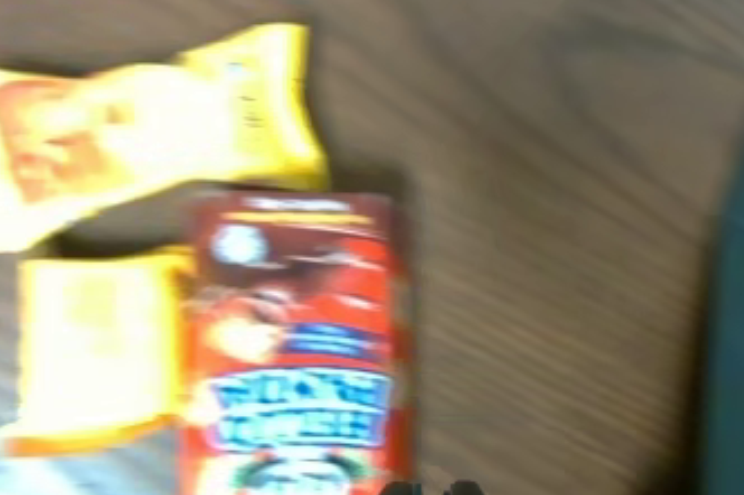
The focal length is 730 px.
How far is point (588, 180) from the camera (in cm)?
32.5
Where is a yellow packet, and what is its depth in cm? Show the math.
Pixel: (99, 305)
Endpoints: (88, 448), (103, 260)
Size in pixels = √((103 - 88)² + (448 - 260)²) = 189 px
True size ≈ 6.6 cm
Depth = focal length · true size / size in pixels = 730 · 6.6 / 189 = 25.5 cm
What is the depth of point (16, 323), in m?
0.274
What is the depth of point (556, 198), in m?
0.321
